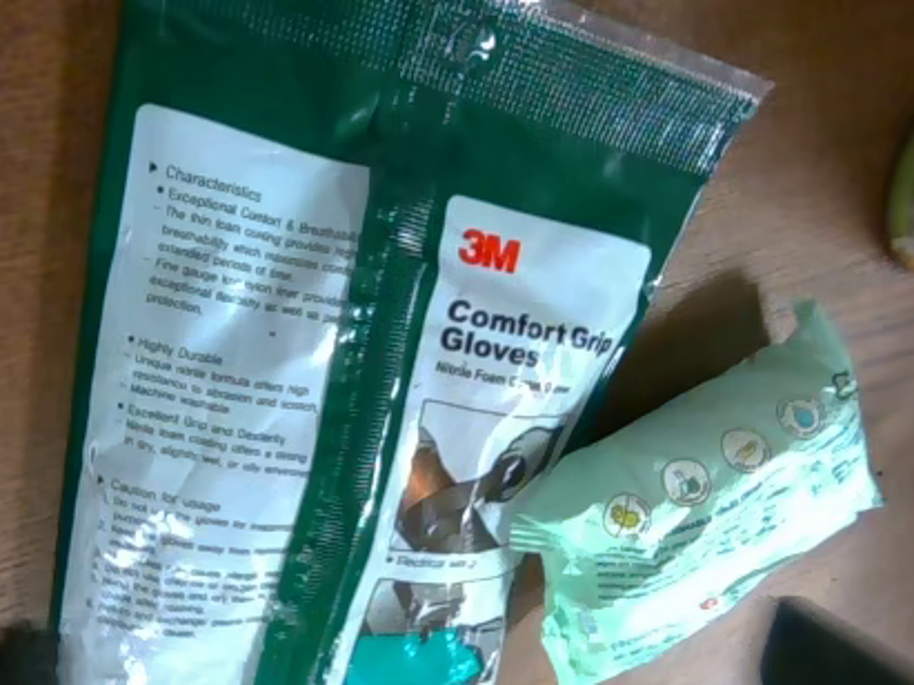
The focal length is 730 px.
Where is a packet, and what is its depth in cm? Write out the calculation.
Position in the image: (668, 514)
Edges: (544, 601), (856, 396)
Size in pixels = √((856 − 544)² + (601 − 396)²) = 373 px
Physical size ≈ 10.1 cm
Depth = focal length × physical size / size in pixels = 730 × 10.1 / 373 = 19.8 cm
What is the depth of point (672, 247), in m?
0.187
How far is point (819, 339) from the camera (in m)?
0.201
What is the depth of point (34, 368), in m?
0.161
